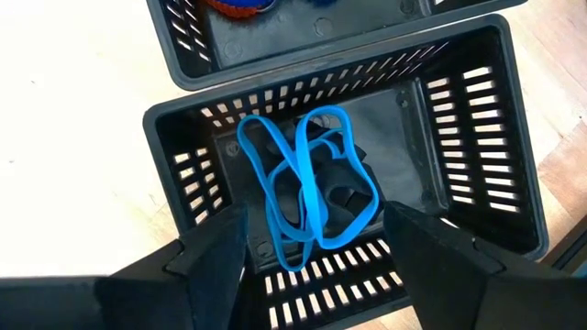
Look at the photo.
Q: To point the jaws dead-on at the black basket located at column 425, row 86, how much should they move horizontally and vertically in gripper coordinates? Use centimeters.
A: right: 6.7 centimeters, up: 3.7 centimeters
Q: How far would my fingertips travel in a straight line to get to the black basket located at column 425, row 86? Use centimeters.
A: ~11.3 centimeters
